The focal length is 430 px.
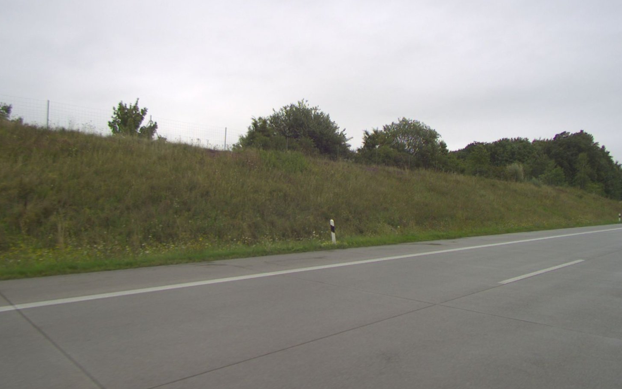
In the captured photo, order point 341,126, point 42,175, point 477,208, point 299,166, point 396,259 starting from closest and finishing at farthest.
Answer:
point 396,259 → point 42,175 → point 299,166 → point 477,208 → point 341,126

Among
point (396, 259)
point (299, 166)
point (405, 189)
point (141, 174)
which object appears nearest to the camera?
point (396, 259)

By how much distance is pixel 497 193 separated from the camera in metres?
46.6

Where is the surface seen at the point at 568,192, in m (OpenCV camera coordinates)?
(40.50, -0.21, 70.67)

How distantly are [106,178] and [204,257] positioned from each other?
316 inches

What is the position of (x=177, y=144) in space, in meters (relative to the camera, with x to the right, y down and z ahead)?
(-7.74, -2.80, 24.24)

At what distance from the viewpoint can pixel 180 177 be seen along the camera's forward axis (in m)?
19.7

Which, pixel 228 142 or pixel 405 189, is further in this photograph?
pixel 405 189

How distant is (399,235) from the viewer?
19.5 m

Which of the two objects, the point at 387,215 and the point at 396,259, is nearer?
the point at 396,259

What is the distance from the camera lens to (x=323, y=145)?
38.5 meters

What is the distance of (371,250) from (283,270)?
5349mm

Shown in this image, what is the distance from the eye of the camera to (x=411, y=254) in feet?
44.2

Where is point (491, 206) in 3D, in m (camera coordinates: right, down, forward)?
(16.47, 1.06, 40.38)

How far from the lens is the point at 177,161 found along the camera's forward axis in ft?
70.9

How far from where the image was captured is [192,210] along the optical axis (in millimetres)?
17375

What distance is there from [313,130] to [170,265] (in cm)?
2818

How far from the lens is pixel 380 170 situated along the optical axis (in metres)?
36.9

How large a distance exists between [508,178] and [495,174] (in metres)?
4.85

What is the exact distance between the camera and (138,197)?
16.6 m

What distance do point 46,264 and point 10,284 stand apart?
167cm

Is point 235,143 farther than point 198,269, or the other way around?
point 235,143

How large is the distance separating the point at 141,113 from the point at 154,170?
47.1 feet
